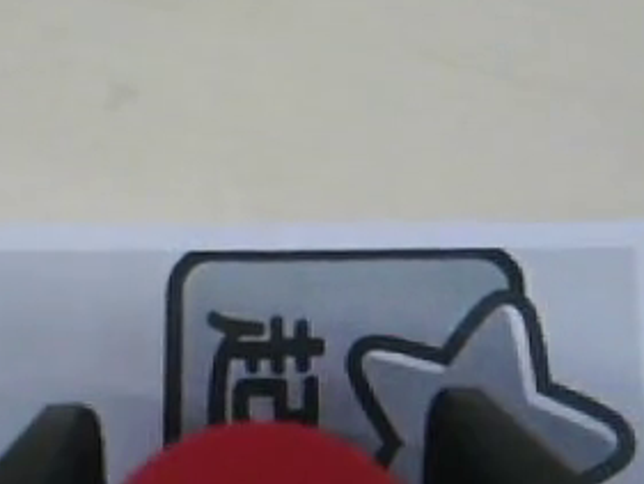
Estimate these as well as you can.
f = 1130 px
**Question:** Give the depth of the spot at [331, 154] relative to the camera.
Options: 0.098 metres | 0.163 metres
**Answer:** 0.163 metres

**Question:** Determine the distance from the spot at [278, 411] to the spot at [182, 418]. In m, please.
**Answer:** 0.013 metres

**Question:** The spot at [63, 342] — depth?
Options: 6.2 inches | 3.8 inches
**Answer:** 6.2 inches

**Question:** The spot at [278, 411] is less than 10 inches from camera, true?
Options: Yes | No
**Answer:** Yes

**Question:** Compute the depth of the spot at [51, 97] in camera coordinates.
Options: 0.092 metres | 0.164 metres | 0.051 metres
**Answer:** 0.164 metres

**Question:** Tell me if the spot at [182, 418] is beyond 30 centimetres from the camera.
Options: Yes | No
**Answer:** No

